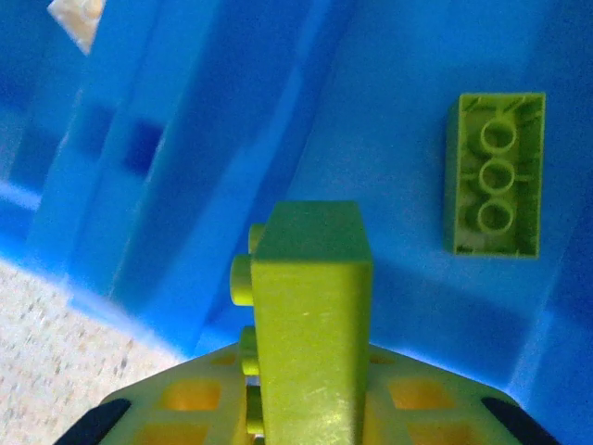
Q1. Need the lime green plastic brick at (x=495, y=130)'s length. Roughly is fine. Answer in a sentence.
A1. I make the lime green plastic brick at (x=495, y=130) about 6 cm.

